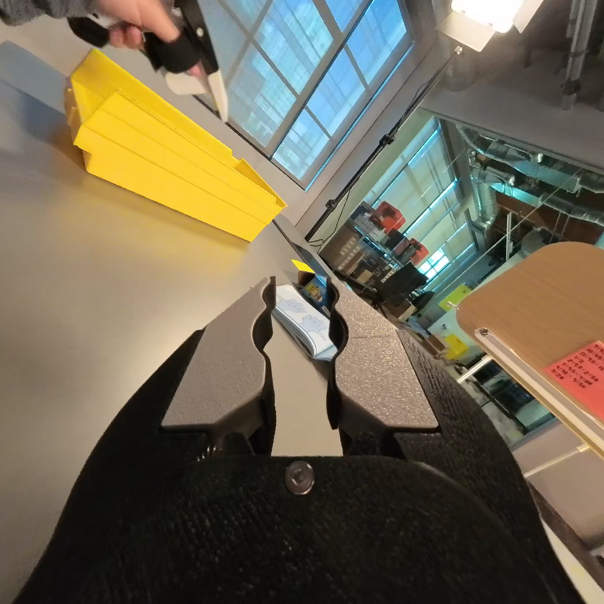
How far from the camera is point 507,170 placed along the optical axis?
3586mm

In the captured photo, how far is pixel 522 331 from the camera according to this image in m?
0.394

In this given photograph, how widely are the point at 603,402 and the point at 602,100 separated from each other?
3.166 metres

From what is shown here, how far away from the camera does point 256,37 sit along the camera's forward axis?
7.653 ft

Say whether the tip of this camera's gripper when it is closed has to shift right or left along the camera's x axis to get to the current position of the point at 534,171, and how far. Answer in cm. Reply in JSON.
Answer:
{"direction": "right", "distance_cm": 278.9}

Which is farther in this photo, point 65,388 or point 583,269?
point 583,269

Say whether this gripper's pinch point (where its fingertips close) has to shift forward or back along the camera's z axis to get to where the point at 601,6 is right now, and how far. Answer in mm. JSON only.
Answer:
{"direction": "forward", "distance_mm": 1507}

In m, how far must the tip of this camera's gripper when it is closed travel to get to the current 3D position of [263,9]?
3.316

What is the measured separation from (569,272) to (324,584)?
1.856ft

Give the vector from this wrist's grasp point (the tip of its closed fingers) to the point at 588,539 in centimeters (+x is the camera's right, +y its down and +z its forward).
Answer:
(291.6, 243.0, 242.6)

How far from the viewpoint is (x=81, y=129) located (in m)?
0.270

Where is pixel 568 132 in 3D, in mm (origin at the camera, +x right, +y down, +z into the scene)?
(2322, -1477, 2209)

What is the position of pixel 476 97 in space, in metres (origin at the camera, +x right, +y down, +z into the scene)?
(1.884, -2.214, 2.741)

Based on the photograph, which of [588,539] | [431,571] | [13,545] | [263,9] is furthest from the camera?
[588,539]

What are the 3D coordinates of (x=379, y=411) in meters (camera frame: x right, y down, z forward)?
(0.020, 0.029, 0.066)

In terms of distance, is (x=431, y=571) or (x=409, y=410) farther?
(x=409, y=410)

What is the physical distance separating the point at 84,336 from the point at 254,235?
37.4 centimetres

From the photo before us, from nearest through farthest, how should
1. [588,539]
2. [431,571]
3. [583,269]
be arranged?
[431,571] → [583,269] → [588,539]

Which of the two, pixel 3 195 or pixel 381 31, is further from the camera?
pixel 381 31

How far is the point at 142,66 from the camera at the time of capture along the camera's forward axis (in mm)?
2064

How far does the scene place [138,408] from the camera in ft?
0.221

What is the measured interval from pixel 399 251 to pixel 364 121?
2.251 m

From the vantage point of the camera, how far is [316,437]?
9.11 inches

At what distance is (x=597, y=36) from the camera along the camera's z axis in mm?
1824

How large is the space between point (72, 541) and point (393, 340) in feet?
0.296

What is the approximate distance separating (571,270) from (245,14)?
3165 mm

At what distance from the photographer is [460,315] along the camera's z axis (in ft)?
1.484
